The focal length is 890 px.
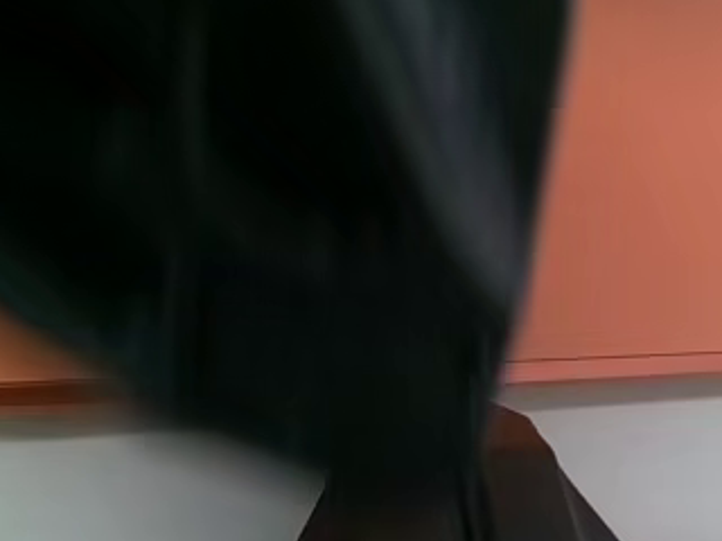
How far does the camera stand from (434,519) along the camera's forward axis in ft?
0.226

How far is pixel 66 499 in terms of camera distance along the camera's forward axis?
0.095 metres

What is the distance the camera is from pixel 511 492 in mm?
70

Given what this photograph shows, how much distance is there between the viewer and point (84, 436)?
3.81 inches
